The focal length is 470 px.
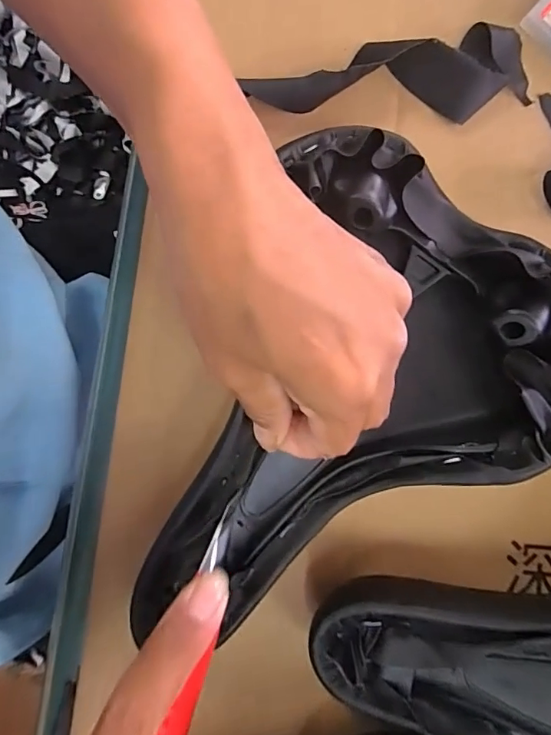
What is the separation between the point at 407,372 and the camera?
22.3 centimetres

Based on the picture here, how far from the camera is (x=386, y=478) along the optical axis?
215 millimetres

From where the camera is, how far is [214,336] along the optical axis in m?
0.14

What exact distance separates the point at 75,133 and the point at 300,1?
83.9 cm

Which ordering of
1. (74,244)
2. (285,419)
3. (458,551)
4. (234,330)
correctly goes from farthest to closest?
(74,244), (458,551), (285,419), (234,330)

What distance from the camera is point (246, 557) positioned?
23.3 centimetres

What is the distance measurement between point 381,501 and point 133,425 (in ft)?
0.45

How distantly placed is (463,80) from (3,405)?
310 mm

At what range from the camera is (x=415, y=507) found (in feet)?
0.90

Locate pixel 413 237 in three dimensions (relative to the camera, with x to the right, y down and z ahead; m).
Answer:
(0.064, -0.062, 0.206)

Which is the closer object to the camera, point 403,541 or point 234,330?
point 234,330

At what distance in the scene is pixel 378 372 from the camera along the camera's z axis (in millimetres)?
149

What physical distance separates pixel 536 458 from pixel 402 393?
0.06 metres

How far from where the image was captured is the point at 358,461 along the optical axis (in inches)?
8.62

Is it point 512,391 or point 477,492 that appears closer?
point 512,391

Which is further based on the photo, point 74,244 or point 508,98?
point 74,244

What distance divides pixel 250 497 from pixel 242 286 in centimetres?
12.7

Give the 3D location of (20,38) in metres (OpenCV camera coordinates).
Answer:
(-0.501, -0.647, 0.805)

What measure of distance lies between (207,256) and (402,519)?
0.654ft

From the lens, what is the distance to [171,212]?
130 millimetres

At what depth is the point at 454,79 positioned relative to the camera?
0.724ft

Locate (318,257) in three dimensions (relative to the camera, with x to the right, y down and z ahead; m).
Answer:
(0.013, -0.036, 0.141)

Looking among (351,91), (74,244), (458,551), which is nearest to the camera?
(351,91)
